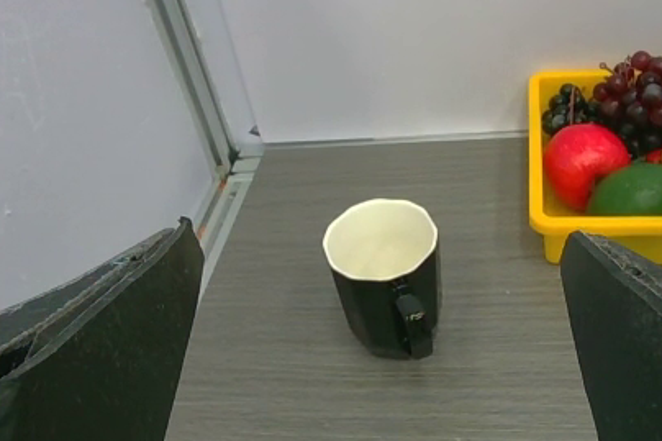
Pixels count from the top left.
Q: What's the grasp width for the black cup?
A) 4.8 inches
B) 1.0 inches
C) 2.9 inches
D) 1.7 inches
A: C) 2.9 inches
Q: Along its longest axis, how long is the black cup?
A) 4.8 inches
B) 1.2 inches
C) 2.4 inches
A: A) 4.8 inches
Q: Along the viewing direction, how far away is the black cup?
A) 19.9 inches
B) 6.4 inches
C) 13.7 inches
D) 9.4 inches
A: A) 19.9 inches
